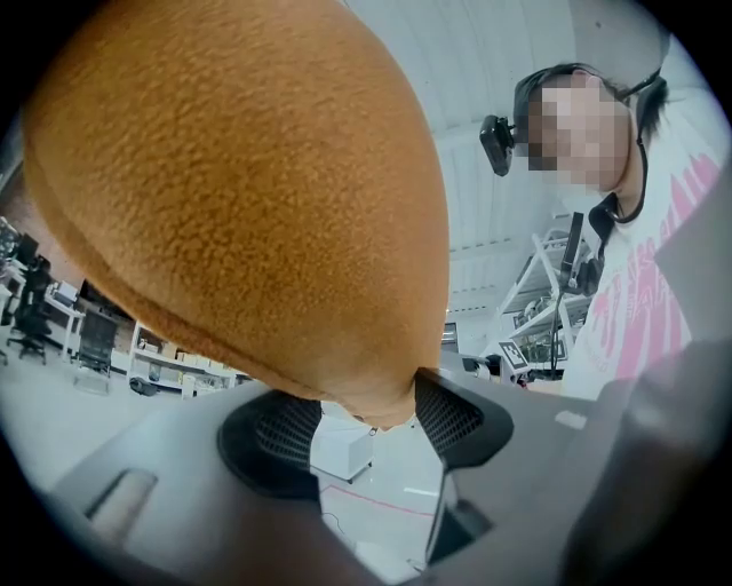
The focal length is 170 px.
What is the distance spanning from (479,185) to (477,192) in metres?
0.097

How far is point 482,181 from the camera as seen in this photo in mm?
1506

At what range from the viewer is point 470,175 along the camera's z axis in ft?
4.845

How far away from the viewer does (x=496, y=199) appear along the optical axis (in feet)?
5.503

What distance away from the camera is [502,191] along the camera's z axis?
1.558 m

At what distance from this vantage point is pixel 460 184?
1602mm

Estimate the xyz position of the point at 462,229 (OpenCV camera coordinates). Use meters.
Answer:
(1.348, -0.850, 2.213)

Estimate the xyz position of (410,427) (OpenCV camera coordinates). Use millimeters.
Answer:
(705, 2327, 2402)

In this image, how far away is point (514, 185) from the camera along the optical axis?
1450 millimetres

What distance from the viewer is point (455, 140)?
1035mm

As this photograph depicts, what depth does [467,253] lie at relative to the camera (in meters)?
2.554

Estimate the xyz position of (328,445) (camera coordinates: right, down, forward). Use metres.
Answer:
(-0.339, 1.360, 1.173)

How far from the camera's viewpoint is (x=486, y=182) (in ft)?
4.948
